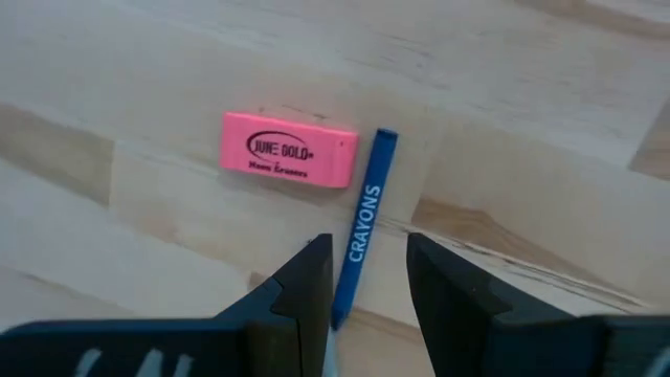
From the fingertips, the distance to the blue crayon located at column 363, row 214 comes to 2.0cm.
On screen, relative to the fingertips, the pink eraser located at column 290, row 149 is higher.
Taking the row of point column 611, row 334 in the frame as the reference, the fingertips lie above it.
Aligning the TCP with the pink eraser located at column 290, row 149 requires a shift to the left.
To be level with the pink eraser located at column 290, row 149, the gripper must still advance 2.8cm.
